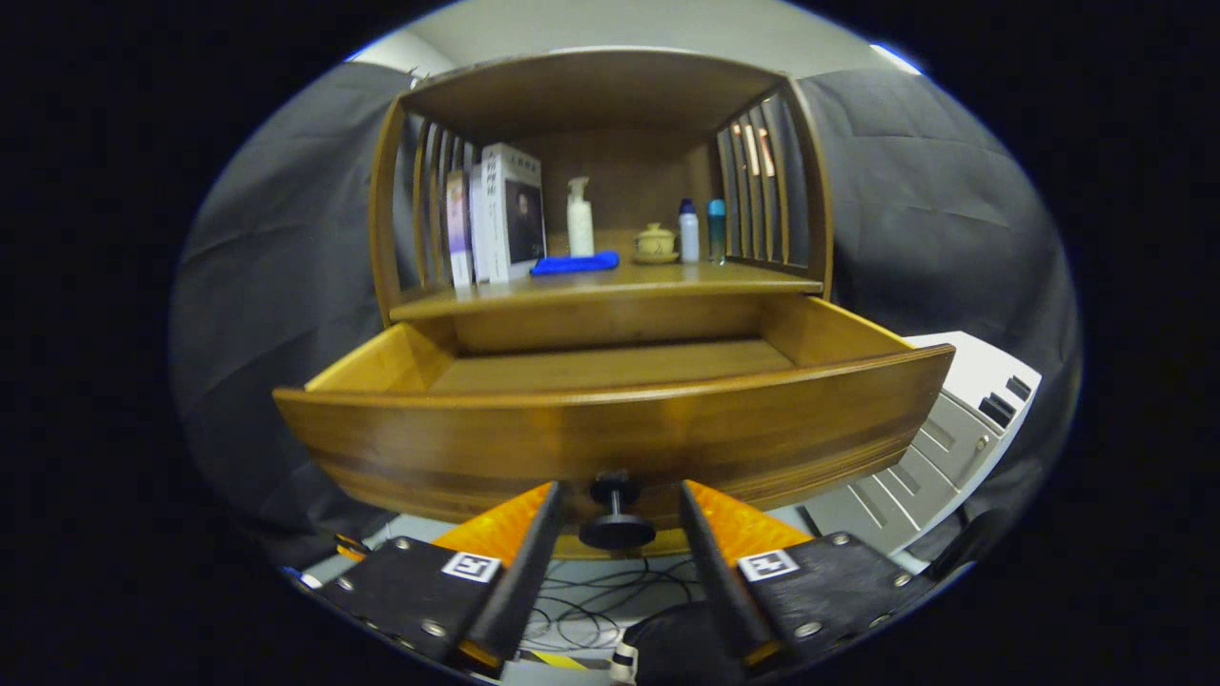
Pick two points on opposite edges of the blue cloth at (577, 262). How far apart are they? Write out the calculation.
Real span ≈ 14.4 cm
Opposite edges: (531, 267), (619, 259)
Span in pixels = √((619 − 531)² + (267 − 259)²) = 88 px
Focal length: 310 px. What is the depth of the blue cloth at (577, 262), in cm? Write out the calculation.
Depth = focal length × real span ÷ span in pixels = 310 × 14.4 ÷ 88 = 50.7 cm
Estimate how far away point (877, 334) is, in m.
0.213
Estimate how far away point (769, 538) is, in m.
0.074
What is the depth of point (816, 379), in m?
0.130
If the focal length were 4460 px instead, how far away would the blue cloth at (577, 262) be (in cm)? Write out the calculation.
Depth = focal length × real span ÷ span in pixels = 4460 × 14.4 ÷ 88 = 729.8 cm
